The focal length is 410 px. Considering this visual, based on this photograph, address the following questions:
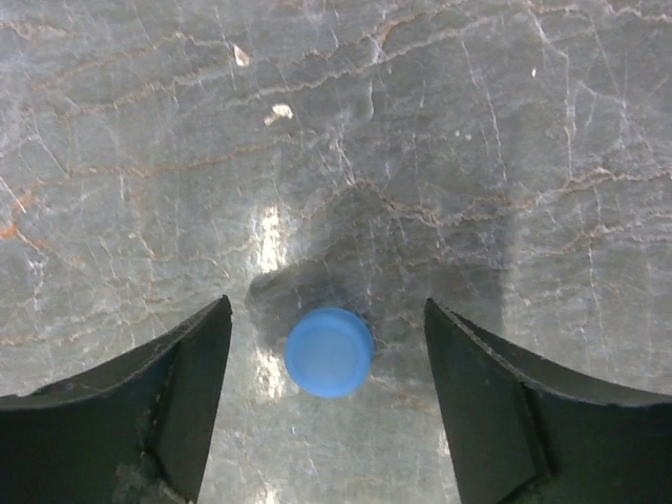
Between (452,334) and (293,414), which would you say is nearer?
(452,334)

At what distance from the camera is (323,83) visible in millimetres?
149

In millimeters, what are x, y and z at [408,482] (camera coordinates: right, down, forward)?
(30, 92, 163)

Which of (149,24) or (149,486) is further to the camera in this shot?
(149,24)

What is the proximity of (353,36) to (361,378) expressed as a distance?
123mm

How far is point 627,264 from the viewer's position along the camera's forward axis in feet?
0.458

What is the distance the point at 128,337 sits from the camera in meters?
0.177

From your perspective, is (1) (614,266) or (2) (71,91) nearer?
(1) (614,266)

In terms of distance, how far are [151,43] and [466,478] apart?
0.183m

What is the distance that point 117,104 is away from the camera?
0.163 metres

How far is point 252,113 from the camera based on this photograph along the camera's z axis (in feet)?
0.507

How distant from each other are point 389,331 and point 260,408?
0.064 m

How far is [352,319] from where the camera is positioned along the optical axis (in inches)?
6.02

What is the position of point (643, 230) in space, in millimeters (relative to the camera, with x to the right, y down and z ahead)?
(105, -8, 137)

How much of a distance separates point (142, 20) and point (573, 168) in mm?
168

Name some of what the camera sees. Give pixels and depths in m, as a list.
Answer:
- desk [474, 126]: 0.142 m
- blue cap [329, 351]: 0.154 m

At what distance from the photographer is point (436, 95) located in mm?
143

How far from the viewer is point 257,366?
0.551 ft
